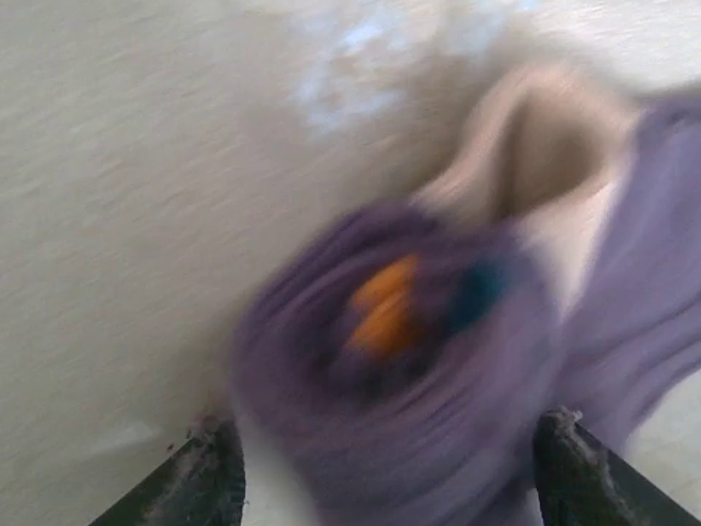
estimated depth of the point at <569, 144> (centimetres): 8.9
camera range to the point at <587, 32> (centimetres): 10.8
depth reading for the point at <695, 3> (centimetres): 12.2
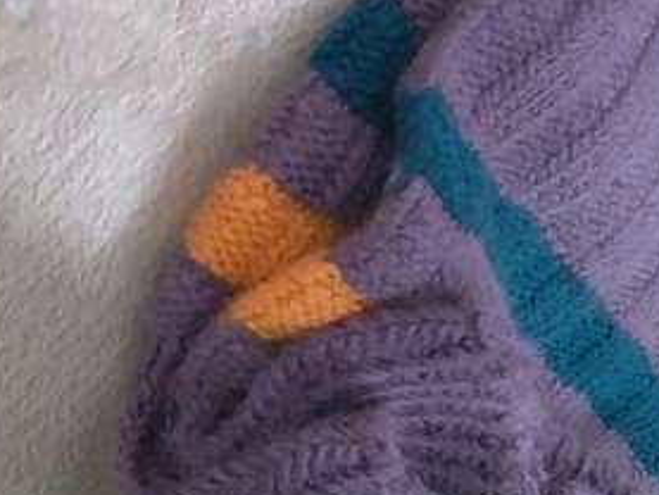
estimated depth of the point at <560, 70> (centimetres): 9.2
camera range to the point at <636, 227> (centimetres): 11.0
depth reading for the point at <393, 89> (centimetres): 8.5
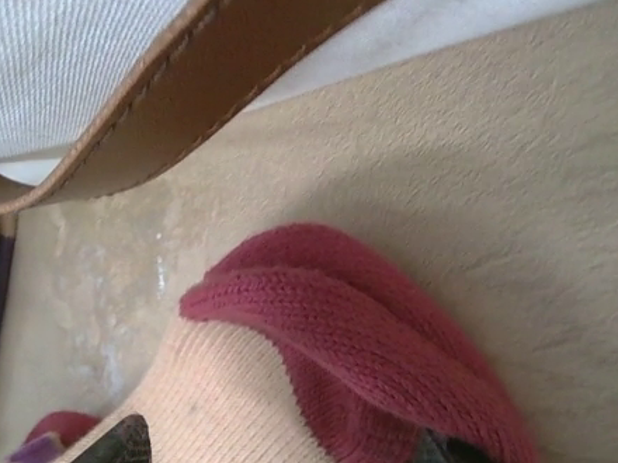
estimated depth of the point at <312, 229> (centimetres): 10.7
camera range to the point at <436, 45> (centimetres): 10.4
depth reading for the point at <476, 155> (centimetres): 9.9
